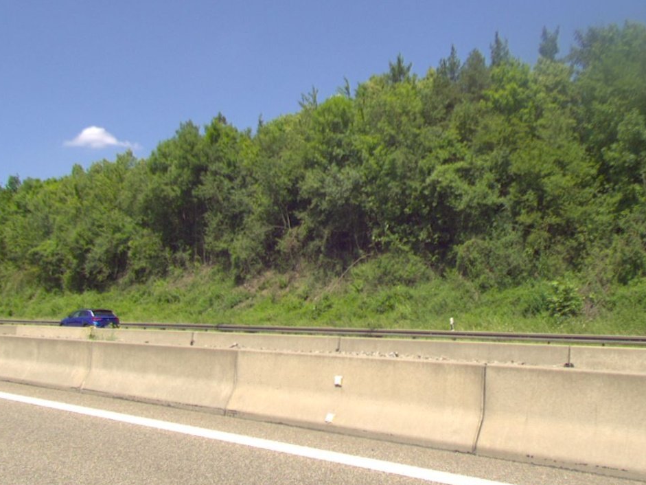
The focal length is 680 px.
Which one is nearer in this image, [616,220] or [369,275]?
[616,220]

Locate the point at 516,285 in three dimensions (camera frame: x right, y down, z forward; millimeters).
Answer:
(9933, 2162, 35597)

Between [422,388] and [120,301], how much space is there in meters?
53.3

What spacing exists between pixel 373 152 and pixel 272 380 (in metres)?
38.3

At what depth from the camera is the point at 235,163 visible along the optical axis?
178 feet

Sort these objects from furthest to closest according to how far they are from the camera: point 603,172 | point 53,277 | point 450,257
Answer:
1. point 53,277
2. point 450,257
3. point 603,172

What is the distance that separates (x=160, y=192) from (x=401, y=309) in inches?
1108

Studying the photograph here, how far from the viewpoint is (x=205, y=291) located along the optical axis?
5141 centimetres

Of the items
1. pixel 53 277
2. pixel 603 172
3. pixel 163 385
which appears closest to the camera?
pixel 163 385

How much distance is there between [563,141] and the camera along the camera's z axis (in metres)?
38.5

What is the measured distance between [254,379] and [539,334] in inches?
940

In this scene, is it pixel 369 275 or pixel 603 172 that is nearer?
pixel 603 172

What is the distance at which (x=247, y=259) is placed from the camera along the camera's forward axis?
50.5 metres

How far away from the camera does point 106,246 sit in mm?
58909

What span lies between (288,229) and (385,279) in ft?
40.8

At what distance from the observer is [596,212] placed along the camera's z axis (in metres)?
35.1

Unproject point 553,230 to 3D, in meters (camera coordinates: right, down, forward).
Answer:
(11.93, -0.57, 36.05)

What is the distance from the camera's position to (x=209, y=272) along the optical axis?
53488 millimetres

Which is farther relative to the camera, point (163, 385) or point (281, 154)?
point (281, 154)

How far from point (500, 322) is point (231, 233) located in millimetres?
25281

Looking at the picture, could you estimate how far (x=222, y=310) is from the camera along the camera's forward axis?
48.0 m

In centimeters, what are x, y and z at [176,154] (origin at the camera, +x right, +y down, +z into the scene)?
(-1206, -696, 5623)

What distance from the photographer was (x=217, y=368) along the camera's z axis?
8970 millimetres
